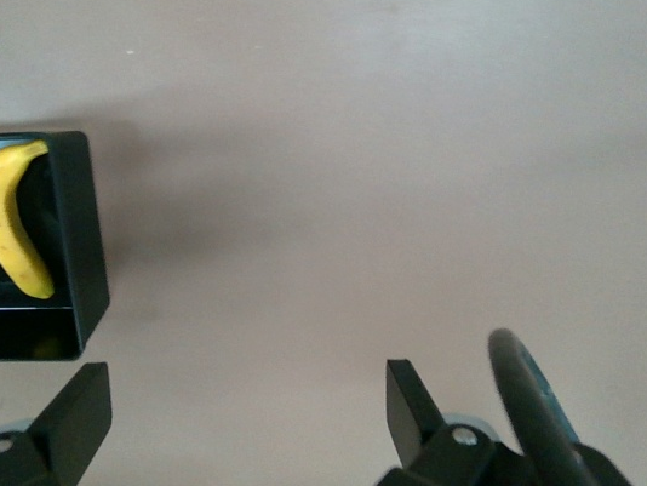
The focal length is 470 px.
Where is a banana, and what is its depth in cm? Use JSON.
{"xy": [11, 226], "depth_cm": 52.0}
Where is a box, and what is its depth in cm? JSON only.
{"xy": [82, 232], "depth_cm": 50.7}
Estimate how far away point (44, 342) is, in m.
0.517
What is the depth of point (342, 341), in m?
0.590
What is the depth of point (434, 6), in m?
0.490
